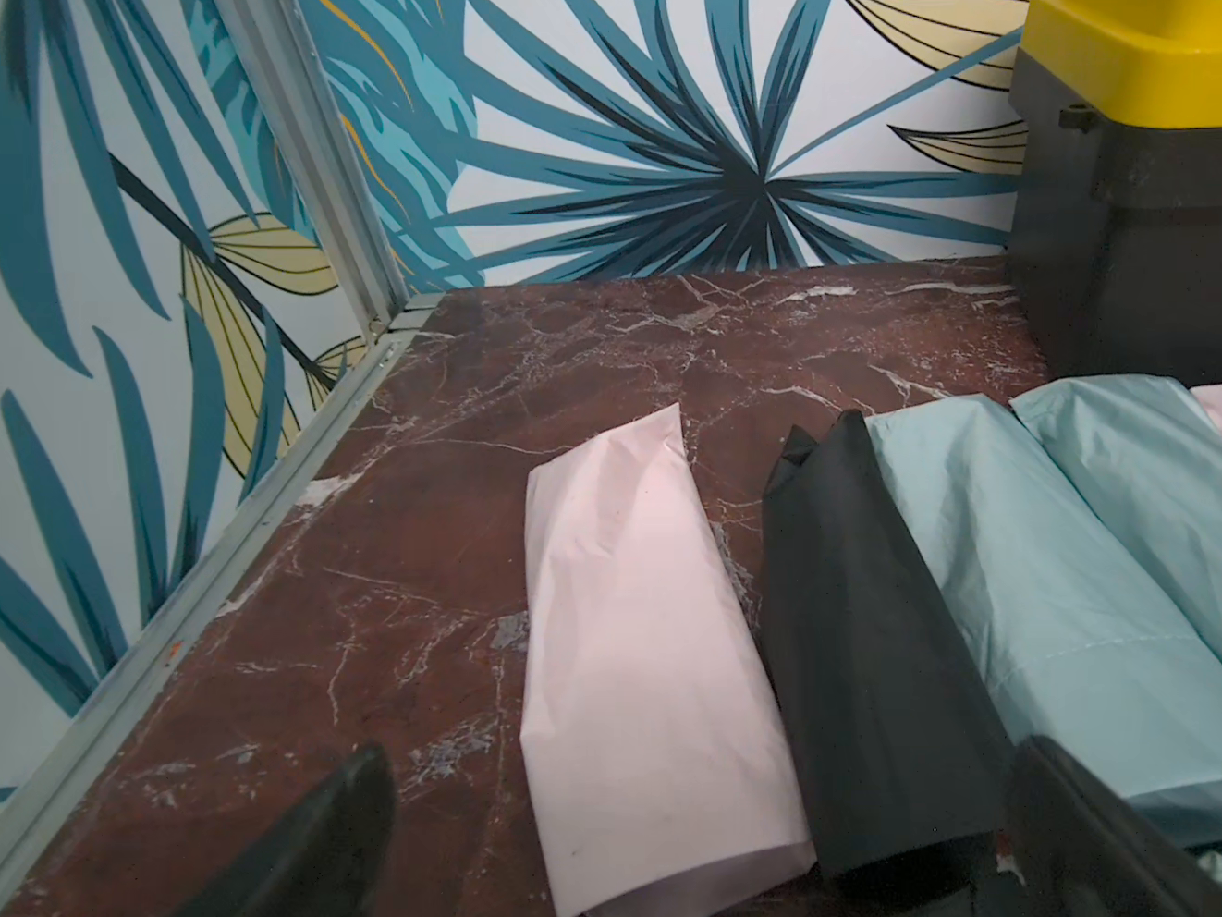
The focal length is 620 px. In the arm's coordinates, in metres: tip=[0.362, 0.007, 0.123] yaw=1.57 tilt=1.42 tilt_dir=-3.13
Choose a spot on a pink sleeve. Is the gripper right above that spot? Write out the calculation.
Pink sleeve: pixel (643, 655)
Spot straight below the gripper: below the image
Offset right in the image: about -0.025 m
Offset up in the image: about 0.079 m
Image right, in the arm's axes = (cos(yaw), sin(yaw)) = (cos(1.57), sin(1.57)) = (0.001, 1.000)
Image up, in the arm's axes = (-sin(yaw), cos(yaw)) = (-1.000, 0.001)
Move = offset right * image right + offset up * image up = -0.025 * (0.001, 1.000) + 0.079 * (-1.000, 0.001) = (-0.079, -0.025) m
Goal = tip + move = (0.362, 0.007) + (-0.079, -0.025) = (0.283, -0.018) m
Distance to move = sqrt((-0.079)^2 + (-0.025)^2) = 0.083 m
Lined up (within 0.02 m)? 0.083 >= 0.02, so no
